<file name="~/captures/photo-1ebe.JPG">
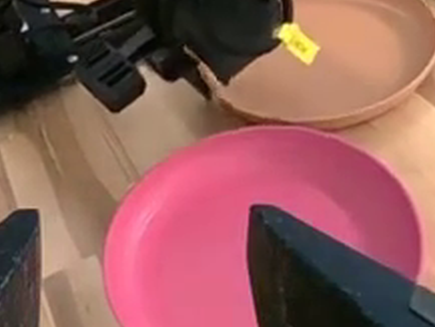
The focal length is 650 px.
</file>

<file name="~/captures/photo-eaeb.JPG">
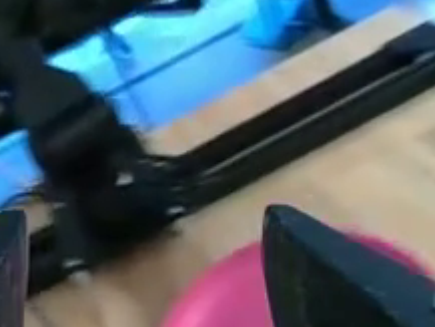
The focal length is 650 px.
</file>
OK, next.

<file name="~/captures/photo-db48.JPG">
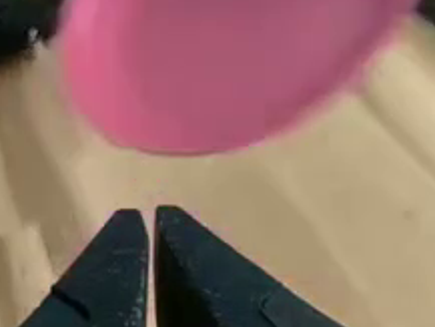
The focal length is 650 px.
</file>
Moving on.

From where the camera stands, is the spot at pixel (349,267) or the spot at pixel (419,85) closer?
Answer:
the spot at pixel (349,267)
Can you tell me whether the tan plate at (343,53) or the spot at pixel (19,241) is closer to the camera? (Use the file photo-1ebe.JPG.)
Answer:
the spot at pixel (19,241)
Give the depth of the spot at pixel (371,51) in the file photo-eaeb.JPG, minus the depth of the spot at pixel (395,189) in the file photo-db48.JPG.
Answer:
27.3cm
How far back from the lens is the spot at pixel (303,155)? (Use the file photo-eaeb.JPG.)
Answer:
65.3cm
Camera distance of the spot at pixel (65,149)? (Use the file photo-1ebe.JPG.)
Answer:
55.5cm
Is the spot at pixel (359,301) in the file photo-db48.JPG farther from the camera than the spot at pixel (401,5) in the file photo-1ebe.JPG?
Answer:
no
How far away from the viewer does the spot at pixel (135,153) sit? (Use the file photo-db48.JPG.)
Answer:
52.6cm
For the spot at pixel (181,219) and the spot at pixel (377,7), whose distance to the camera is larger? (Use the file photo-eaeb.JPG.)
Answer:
the spot at pixel (377,7)
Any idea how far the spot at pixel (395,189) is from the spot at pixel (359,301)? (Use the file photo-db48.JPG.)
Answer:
9.2cm
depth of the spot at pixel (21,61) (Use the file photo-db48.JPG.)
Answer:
62.7cm
